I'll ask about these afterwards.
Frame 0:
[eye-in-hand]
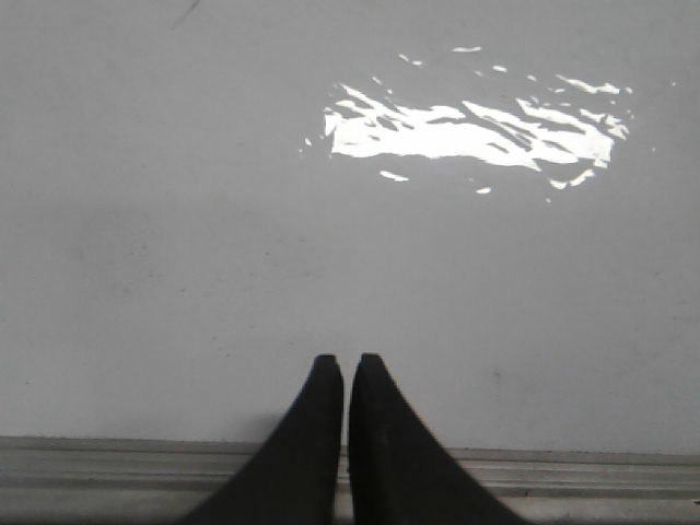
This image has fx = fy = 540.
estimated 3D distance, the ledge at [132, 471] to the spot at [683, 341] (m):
0.168
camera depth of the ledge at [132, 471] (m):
0.135
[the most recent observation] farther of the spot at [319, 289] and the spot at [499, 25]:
spot at [499, 25]
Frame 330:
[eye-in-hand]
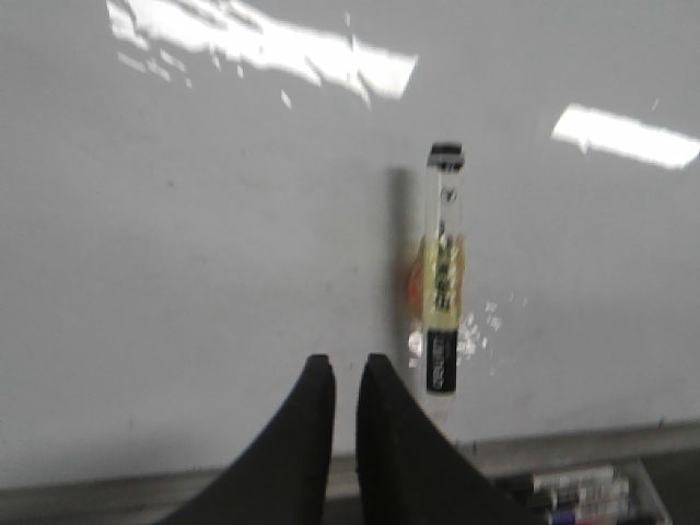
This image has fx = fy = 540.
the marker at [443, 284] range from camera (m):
0.219
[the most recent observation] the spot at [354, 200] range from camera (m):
0.258
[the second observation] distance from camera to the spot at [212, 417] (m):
0.216
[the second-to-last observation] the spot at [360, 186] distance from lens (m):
0.171
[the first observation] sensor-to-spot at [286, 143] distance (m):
0.171
